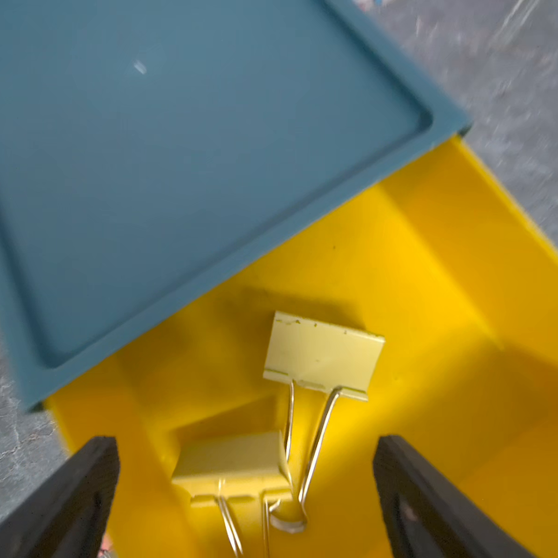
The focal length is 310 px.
How far are you from the yellow drawer at (465,290)? Measure from the fingertips. (in cm)
=> 14.4
